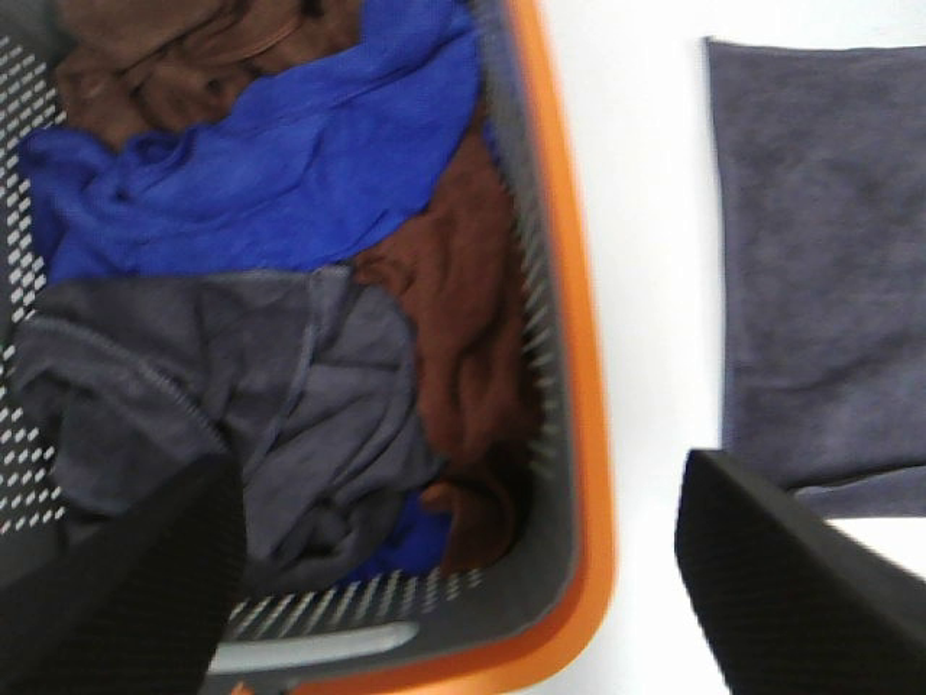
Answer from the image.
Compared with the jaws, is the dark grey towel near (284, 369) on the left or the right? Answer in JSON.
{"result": "left"}
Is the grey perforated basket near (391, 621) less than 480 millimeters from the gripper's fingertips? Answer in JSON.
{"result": true}
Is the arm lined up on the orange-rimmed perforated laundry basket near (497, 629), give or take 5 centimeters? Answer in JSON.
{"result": false}
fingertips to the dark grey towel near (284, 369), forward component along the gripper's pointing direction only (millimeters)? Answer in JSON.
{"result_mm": 250}
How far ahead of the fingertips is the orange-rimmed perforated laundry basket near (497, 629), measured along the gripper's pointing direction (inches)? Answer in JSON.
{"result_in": 3.7}
